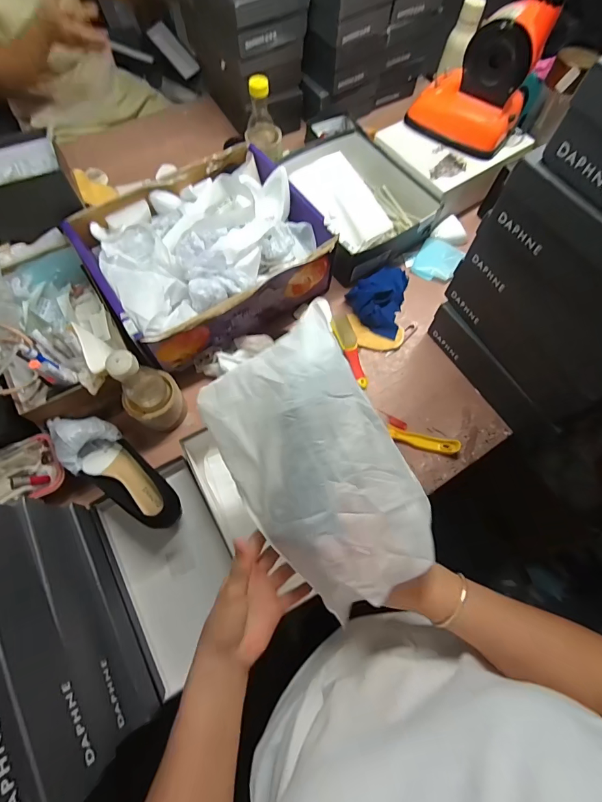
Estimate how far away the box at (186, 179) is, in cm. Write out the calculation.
Opposite edges: (133, 345), (334, 239)
Real span ~ 43.5 cm
Span in the image = sqrt((334 - 133)**2 + (345 - 239)**2) = 227 px
Focal length ~ 380 px
Depth = focal length * real span / span in the image = 380 * 43.5 / 227 = 72.8 cm
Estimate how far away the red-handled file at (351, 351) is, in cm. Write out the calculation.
Opposite edges: (333, 316), (366, 388)
Real span ~ 15.5 cm
Span in the image = sqrt((366 - 333)**2 + (388 - 316)**2) = 79 px
Depth = focal length * real span / span in the image = 380 * 15.5 / 79 = 74.6 cm
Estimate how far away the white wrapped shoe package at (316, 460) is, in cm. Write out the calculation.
Opposite edges: (255, 356), (383, 606)
Real span ~ 29.4 cm
Span in the image = sqrt((383 - 255)**2 + (606 - 356)**2) = 281 px
Depth = focal length * real span / span in the image = 380 * 29.4 / 281 = 39.8 cm
